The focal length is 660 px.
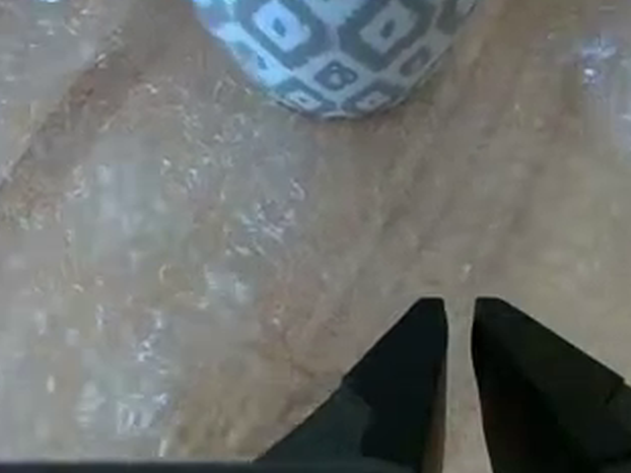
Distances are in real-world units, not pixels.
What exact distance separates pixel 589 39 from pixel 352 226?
0.306 ft

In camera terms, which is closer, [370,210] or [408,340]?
[408,340]

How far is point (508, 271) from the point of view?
6.92 inches

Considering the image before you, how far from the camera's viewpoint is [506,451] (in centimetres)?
8.3

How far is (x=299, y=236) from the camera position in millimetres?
182

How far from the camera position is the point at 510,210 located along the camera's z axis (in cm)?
18.0

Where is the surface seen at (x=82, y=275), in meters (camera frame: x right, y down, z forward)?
(-0.061, 0.010, 0.183)

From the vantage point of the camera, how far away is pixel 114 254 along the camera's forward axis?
7.26 inches

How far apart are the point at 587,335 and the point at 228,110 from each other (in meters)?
0.118

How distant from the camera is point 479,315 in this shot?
96 millimetres

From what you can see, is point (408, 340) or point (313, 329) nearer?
point (408, 340)

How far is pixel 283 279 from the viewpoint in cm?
18.0

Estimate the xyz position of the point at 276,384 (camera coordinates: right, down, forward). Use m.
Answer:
(-0.009, 0.038, 0.173)

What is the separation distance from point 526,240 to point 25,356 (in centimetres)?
13.5

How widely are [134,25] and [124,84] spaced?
0.019m

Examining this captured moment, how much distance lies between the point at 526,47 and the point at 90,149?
0.425 ft

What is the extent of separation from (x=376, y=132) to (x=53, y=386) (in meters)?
0.107

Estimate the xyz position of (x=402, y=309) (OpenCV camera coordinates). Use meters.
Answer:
(0.024, 0.019, 0.175)

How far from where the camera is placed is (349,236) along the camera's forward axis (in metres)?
0.181

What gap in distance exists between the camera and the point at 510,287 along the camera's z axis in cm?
17.5

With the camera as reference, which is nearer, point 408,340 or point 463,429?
point 408,340
